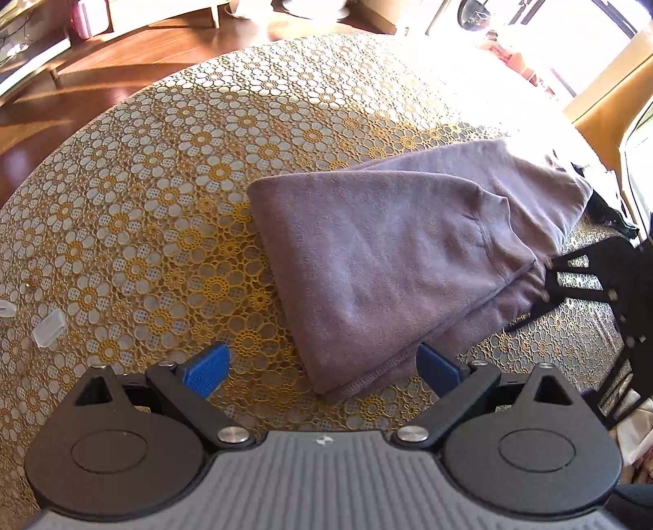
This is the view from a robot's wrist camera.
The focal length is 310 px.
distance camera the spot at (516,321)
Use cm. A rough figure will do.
Roughly 26 centimetres.

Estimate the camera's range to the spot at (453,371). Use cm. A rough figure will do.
Roughly 10 centimetres.

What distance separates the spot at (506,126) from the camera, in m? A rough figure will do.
Roughly 0.37 metres.

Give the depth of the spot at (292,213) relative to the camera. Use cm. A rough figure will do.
Roughly 22 centimetres.

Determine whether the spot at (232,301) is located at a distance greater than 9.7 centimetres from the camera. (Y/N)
Y.

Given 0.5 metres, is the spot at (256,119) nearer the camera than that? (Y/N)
Y.

